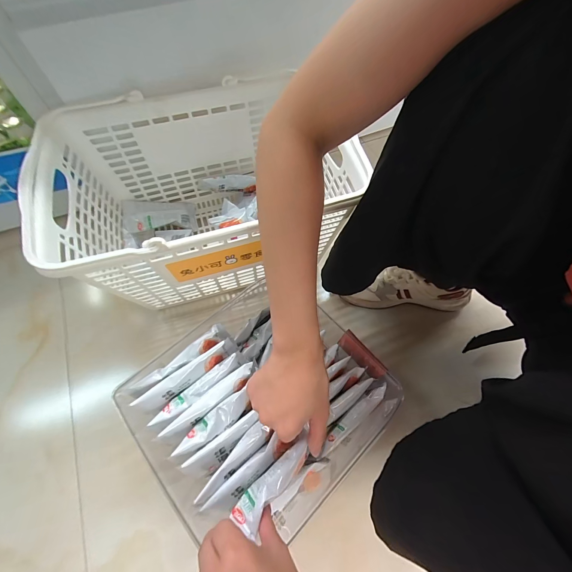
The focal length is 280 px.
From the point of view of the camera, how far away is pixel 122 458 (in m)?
0.43

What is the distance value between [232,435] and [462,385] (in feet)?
1.32

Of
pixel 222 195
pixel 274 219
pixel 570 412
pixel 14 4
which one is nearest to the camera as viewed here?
pixel 274 219

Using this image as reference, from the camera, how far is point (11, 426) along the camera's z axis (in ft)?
1.40

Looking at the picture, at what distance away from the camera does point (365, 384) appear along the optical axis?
0.41 m

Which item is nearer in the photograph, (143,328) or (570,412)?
(570,412)

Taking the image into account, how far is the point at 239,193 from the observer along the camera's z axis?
0.63m

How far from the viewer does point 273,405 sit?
0.905 ft

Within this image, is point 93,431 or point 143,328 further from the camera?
point 143,328

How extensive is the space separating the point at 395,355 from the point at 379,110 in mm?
416

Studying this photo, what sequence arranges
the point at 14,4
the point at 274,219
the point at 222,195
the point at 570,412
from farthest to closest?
the point at 222,195 > the point at 14,4 > the point at 570,412 > the point at 274,219

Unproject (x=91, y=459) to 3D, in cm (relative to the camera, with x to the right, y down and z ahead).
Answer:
(-29.7, 26.6, 42.3)

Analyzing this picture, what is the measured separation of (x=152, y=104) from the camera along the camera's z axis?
45.4 centimetres

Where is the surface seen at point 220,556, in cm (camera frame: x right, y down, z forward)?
(-5.0, 20.8, 21.2)

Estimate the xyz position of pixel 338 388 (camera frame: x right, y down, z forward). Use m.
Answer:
(0.078, 0.152, 0.411)

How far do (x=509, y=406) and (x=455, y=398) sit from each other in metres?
0.15

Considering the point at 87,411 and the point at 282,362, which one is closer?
the point at 282,362

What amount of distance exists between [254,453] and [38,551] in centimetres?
35.1

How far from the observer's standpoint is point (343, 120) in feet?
0.73

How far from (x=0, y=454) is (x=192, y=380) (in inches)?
13.12

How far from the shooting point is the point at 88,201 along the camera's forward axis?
1.497 feet

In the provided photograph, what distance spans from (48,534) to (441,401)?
0.62 meters

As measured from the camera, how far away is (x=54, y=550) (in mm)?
380
